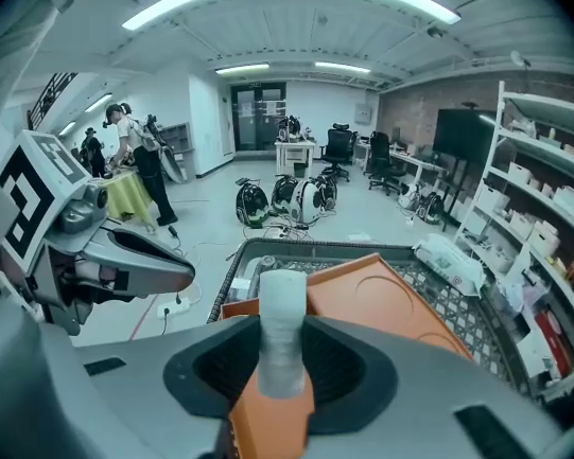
Depth comparison between the orange box at [387, 301] and the spot at pixel [249, 279]: which is farther?
Answer:
It's the spot at pixel [249, 279].
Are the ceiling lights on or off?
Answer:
The ceiling lights are on.
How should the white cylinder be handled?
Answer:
Hold it gently around its sides and keep it steady so it doesn't slip or get crushed.
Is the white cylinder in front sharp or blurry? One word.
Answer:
Blurry
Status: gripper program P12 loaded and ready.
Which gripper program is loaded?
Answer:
Program P12 is loaded.
